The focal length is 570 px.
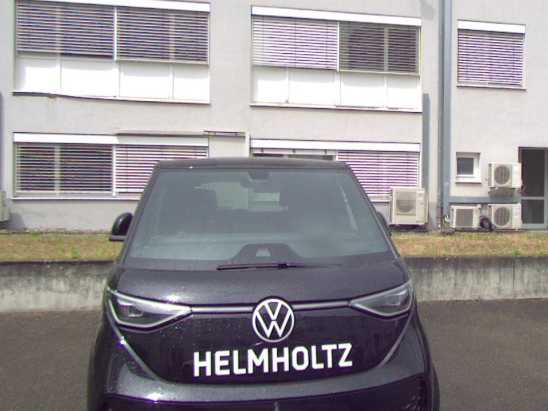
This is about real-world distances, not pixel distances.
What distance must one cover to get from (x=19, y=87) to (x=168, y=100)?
3.26 meters

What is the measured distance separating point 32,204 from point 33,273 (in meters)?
5.76

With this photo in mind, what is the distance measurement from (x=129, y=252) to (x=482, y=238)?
9832mm

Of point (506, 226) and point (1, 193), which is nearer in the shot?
point (1, 193)

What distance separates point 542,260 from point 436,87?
21.6 ft

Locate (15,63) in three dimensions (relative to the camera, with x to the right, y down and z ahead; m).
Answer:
(-5.77, -3.08, 13.36)

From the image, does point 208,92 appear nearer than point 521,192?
Yes

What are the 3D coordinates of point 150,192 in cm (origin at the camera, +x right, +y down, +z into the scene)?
(-83, -9, 395)

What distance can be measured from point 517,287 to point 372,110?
651 cm

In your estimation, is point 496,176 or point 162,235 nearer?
point 162,235

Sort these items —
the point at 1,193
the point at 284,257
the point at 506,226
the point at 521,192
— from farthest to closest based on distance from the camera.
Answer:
the point at 521,192 > the point at 506,226 > the point at 1,193 > the point at 284,257

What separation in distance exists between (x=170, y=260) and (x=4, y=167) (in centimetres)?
1126

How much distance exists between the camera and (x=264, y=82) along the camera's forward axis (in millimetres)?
13851

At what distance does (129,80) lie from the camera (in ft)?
44.6

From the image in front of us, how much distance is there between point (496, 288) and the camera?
28.0 ft

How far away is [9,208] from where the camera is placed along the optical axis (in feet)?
43.3

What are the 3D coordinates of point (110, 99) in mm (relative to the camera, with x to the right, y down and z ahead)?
(-3689, -2319, 13355)

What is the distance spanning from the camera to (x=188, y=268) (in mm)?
3226

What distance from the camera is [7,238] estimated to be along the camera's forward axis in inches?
439

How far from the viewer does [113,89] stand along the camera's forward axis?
44.5 feet

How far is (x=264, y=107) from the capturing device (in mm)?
13669

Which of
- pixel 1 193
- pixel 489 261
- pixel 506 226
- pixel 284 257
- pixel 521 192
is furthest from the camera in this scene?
pixel 521 192

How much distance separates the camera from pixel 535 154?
16885 mm
